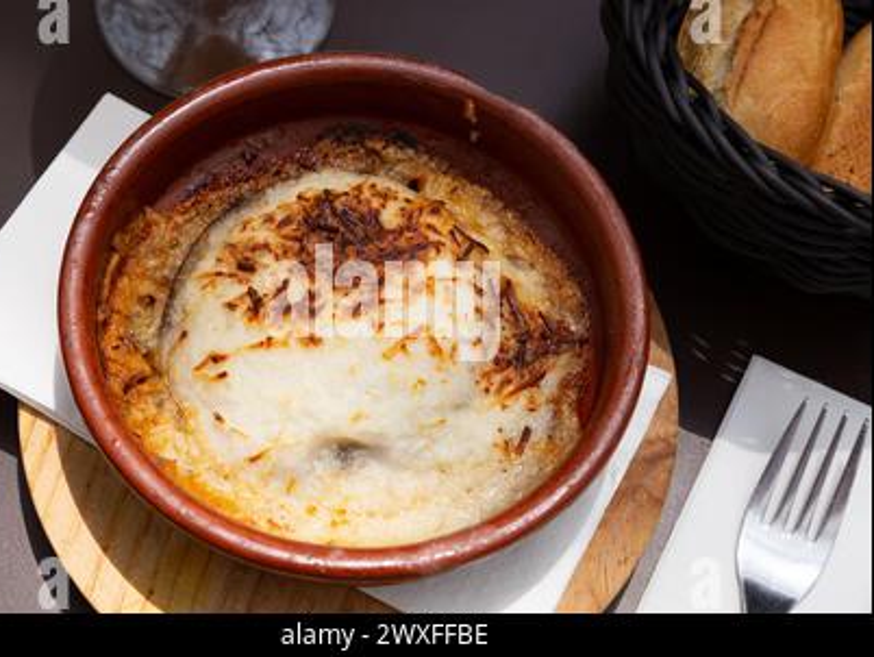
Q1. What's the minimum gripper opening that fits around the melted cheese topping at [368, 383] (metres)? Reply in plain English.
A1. The true width of the melted cheese topping at [368, 383] is 0.119m.

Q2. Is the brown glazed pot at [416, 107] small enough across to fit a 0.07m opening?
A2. no

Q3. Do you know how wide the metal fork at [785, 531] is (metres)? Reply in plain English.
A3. Edge to edge, the metal fork at [785, 531] spans 0.025m.

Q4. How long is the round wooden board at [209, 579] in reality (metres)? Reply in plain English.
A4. Based on the photo, the length of the round wooden board at [209, 579] is estimated at 0.160m.

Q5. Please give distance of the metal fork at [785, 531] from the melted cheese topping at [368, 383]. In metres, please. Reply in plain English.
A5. The distance from the metal fork at [785, 531] to the melted cheese topping at [368, 383] is 0.127m.

